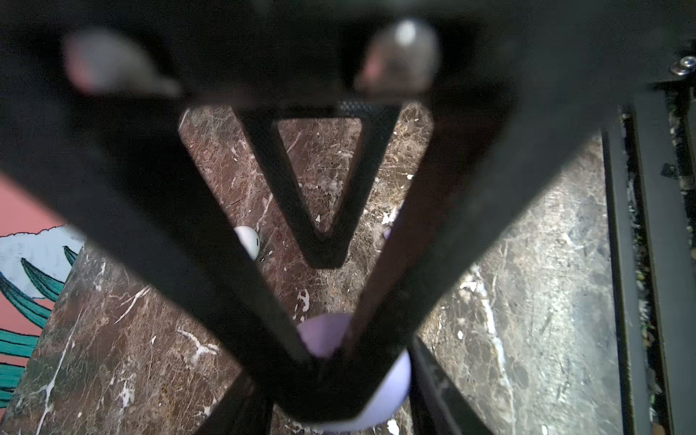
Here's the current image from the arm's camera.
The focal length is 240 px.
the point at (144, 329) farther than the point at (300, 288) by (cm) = 5.9
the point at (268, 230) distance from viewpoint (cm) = 30.6
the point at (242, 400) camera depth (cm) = 6.9
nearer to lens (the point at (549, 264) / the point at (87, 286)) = point at (549, 264)
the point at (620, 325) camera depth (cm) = 17.5
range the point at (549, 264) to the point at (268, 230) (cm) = 28.3
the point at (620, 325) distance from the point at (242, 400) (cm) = 25.4
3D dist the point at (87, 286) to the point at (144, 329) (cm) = 16.4
